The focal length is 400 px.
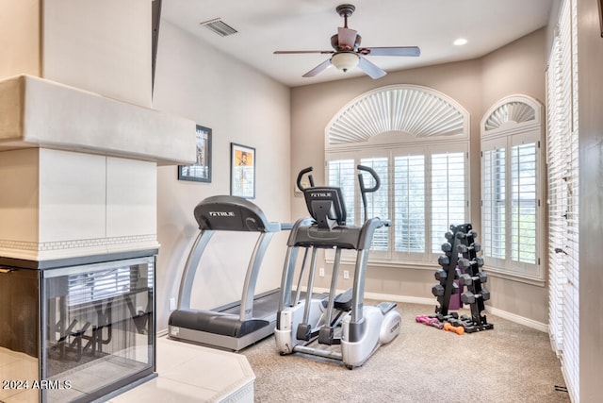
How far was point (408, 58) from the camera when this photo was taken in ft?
16.9

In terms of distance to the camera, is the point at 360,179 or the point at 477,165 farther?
the point at 477,165

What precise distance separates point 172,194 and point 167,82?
1.16 meters

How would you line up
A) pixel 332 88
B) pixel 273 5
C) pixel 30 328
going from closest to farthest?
pixel 30 328
pixel 273 5
pixel 332 88

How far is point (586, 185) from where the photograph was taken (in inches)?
75.0

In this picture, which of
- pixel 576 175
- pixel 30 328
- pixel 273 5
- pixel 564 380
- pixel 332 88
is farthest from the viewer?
pixel 332 88

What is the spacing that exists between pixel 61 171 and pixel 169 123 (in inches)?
20.8

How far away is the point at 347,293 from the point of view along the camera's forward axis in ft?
14.1

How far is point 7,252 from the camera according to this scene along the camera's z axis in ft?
5.40

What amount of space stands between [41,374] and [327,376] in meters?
2.11

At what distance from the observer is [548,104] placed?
4.02m

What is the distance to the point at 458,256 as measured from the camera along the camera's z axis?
4512mm

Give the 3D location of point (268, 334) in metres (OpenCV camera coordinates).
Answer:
(-0.34, 1.35, 4.02)

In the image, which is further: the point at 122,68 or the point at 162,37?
the point at 162,37

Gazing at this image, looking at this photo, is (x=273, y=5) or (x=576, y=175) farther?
(x=273, y=5)

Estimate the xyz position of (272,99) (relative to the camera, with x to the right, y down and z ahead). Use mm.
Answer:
(-433, -1532, 5980)

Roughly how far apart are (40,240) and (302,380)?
2.20 m

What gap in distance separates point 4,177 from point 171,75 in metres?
2.75

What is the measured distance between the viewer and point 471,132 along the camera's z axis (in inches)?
207

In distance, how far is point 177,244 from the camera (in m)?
4.21

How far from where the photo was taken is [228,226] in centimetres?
396

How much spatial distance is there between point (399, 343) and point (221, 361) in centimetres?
214

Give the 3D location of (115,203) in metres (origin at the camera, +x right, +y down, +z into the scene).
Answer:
(-0.86, 0.01, 1.85)
